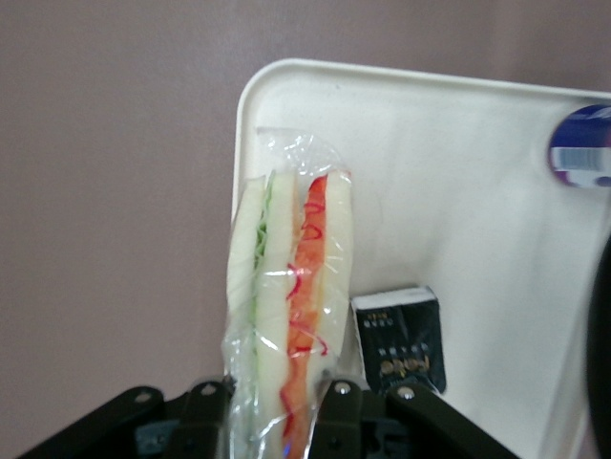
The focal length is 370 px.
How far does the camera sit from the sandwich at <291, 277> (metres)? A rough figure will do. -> about 0.14 m
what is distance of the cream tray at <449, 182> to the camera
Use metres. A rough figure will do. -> about 0.24 m
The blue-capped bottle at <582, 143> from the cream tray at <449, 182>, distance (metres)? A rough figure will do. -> about 0.07 m
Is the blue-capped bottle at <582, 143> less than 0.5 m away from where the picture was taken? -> yes
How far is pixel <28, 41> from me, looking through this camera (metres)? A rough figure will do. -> about 0.22 m
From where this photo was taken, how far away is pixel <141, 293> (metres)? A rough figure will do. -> about 0.25 m
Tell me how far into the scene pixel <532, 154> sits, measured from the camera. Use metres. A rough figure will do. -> about 0.23 m
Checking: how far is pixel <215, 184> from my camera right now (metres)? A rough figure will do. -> about 0.24 m
